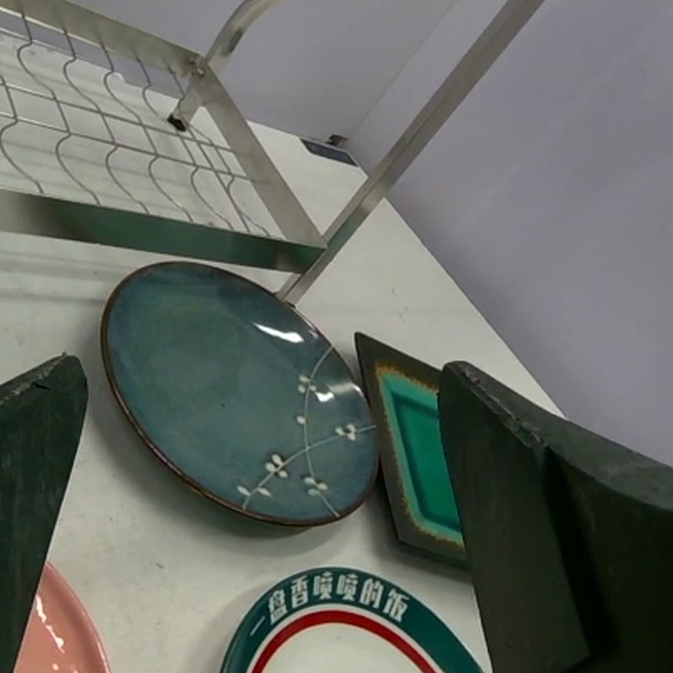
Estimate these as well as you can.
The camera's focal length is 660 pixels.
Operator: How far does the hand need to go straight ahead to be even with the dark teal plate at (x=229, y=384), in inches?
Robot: 6.2 inches
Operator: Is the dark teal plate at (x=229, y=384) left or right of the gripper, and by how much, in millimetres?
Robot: 31 millimetres left
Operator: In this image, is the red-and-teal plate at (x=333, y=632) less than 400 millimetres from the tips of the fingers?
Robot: Yes
